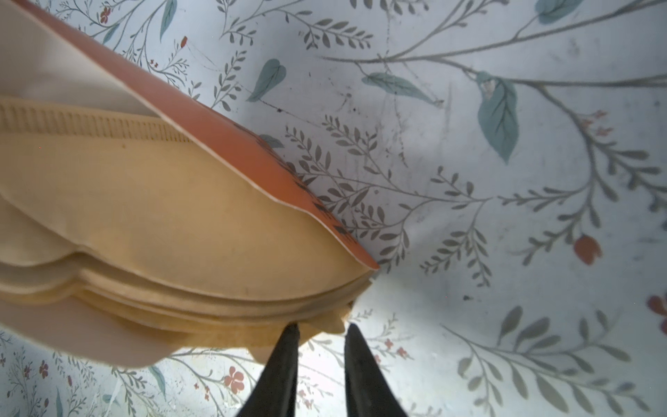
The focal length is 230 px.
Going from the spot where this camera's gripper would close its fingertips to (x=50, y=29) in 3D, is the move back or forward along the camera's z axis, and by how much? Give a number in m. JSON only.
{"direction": "back", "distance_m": 0.038}

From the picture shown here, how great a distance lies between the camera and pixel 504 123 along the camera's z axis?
0.104m

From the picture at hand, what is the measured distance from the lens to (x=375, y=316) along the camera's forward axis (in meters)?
0.121

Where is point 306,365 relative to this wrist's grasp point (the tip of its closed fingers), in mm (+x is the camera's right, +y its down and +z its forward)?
(-8, 36, 39)

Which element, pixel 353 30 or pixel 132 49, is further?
pixel 132 49

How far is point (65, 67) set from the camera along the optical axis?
6.8cm

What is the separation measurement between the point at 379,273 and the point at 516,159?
7.8 centimetres

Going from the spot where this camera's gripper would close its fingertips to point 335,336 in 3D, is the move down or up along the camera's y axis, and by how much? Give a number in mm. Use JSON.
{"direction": "down", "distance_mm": 18}

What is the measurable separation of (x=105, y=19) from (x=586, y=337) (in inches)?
15.63

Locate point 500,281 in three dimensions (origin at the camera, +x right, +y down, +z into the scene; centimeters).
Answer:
(7.8, 3.2, 10.2)

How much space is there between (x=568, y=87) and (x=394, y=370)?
0.463 feet

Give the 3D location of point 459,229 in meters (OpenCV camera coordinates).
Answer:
(0.064, 0.011, 0.109)

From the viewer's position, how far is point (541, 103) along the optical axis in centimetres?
10.0

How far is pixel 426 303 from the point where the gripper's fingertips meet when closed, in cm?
5.5

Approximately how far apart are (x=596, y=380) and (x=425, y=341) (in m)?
0.060

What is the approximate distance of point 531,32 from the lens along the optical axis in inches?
4.01

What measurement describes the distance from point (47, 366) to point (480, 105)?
16.52 inches

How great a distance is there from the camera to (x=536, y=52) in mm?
101

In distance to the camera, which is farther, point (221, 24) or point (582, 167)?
point (221, 24)

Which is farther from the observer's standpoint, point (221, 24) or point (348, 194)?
point (221, 24)

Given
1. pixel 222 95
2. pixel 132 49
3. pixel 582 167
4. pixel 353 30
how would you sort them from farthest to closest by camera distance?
1. pixel 132 49
2. pixel 222 95
3. pixel 353 30
4. pixel 582 167

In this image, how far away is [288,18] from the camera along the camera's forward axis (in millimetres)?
148

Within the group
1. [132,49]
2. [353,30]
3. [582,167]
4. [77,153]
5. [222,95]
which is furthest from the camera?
[132,49]

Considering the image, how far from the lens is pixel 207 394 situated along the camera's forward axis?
0.159m

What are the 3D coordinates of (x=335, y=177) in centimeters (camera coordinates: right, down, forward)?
(0.8, -1.4, 13.2)

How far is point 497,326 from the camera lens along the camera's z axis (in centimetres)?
10.2

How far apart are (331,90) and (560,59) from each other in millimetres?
102
